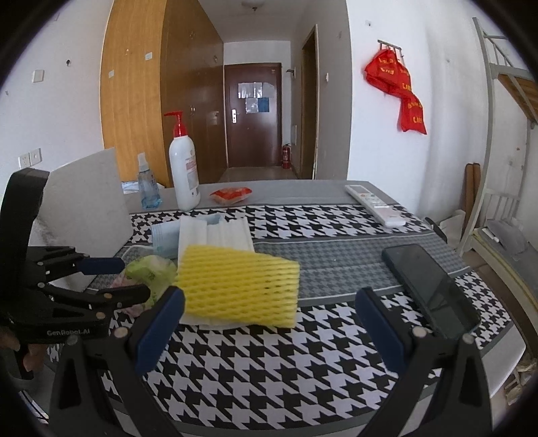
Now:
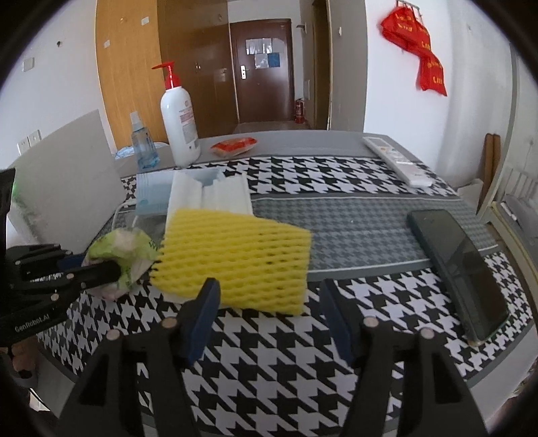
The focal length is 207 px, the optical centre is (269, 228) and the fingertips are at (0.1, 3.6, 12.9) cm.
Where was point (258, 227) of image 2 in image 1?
[257, 260]
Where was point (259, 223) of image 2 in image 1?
[258, 257]
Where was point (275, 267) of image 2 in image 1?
[271, 291]
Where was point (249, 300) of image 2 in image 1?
[252, 316]
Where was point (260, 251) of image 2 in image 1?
[259, 278]
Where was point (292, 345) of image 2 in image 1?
[291, 353]
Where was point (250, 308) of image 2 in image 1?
[254, 323]
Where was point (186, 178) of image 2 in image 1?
[191, 221]
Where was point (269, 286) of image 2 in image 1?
[267, 305]
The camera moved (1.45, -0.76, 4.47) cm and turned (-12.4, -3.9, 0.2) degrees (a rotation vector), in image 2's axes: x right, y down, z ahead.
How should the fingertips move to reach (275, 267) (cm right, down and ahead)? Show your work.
Same point in image 1: (271, 291)
Lens distortion: too large to triangulate
Estimated depth ≈ 14.0 cm
Right of the camera = (x - centre x) · depth / focal length = (275 - 269) · 14.0 / 207 = 0.4 cm
Down from the camera = (y - centre y) · depth / focal length = (267 - 228) · 14.0 / 207 = 2.6 cm
Offset = (right, down, depth) - fingertips = (0.4, 2.6, 14.0) - (0.1, 3.6, 12.9) = (0.3, -1.0, 1.1) cm
Would closing now pinch that exact spot? maybe
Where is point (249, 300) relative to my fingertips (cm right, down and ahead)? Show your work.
Same point in image 1: (252, 316)
Lens distortion: too large to triangulate
Estimated depth ≈ 13.2 cm
Right of the camera ≈ -1.3 cm
Down from the camera ≈ 4.8 cm
Offset = (right, down, depth) - fingertips = (-1.3, 4.8, 13.2) - (0.1, 3.6, 12.9) = (-1.4, 1.2, 0.3) cm
Would closing now pinch that exact spot? maybe
